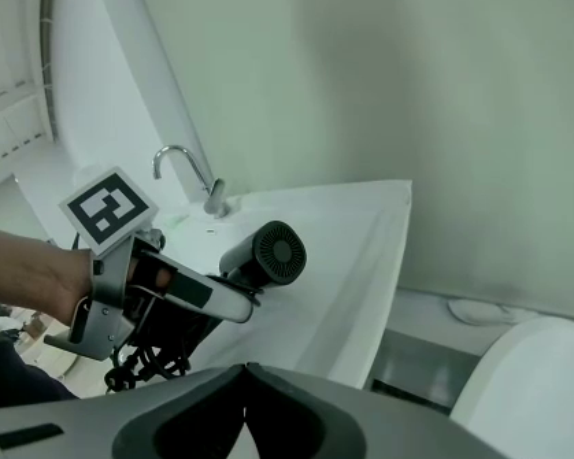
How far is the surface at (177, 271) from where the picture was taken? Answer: Around 13.9 cm
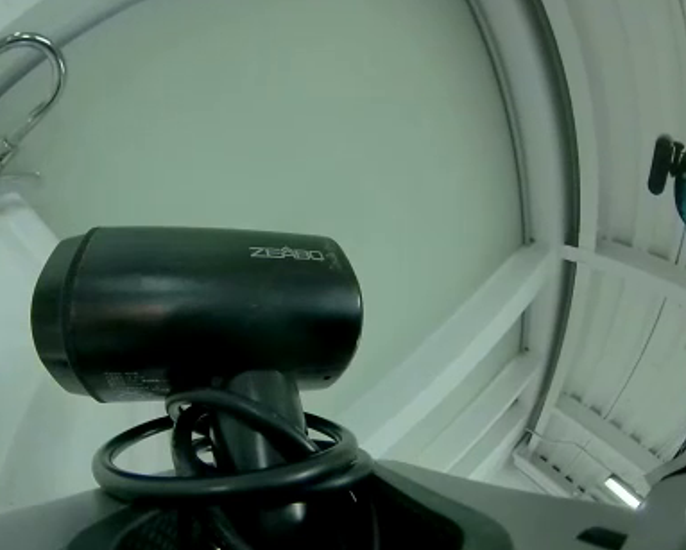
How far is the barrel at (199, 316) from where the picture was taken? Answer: Around 8.6 cm
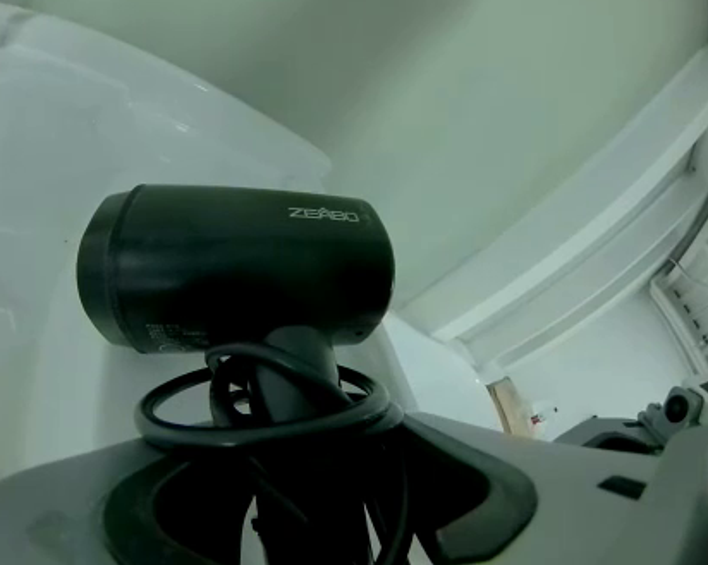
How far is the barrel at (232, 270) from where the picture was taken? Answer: Around 9.0 cm
